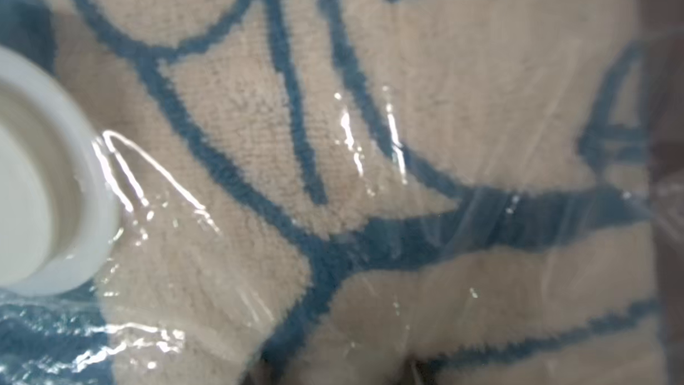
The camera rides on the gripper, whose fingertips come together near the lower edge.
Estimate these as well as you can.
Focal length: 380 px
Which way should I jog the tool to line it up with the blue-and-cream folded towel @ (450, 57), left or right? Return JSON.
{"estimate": "right"}
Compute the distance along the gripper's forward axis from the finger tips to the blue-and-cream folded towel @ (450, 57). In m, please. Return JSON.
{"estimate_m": 0.018}
